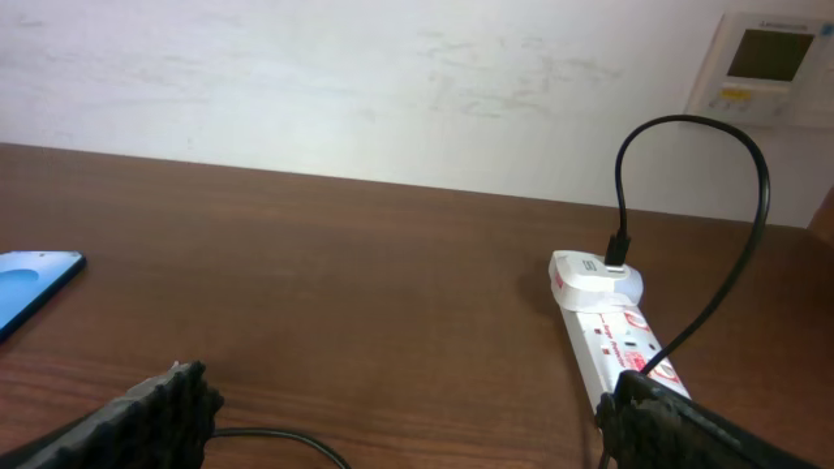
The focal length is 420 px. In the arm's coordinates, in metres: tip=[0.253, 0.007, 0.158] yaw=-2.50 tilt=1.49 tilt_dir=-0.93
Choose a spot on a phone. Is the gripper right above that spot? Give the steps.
Phone: pixel (35, 271)
Spot straight below the gripper: below the image
Offset right in the image ≈ -0.323 m
Offset up in the image ≈ 0.238 m
Image right, in the arm's axes = (cos(yaw), sin(yaw)) = (cos(-2.50), sin(-2.50)) = (-0.801, -0.598)
Image up, in the arm's axes = (-sin(yaw), cos(yaw)) = (0.598, -0.801)
Move = offset right · image right + offset up · image up = -0.323 · (-0.801, -0.598) + 0.238 · (0.598, -0.801) = (0.401, 0.003) m
New position = tip + move = (0.253, 0.007) + (0.401, 0.003) = (0.654, 0.010) m
Length of the move = √(0.401² + 0.003²) = 0.401 m
Lined up (within 0.02 m)? 0.401 ≥ 0.02, so no
